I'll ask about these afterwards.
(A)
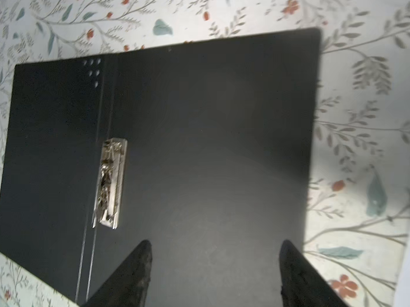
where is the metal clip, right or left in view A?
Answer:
left
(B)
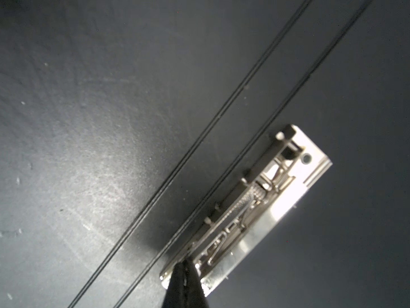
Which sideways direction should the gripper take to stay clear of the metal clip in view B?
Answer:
left
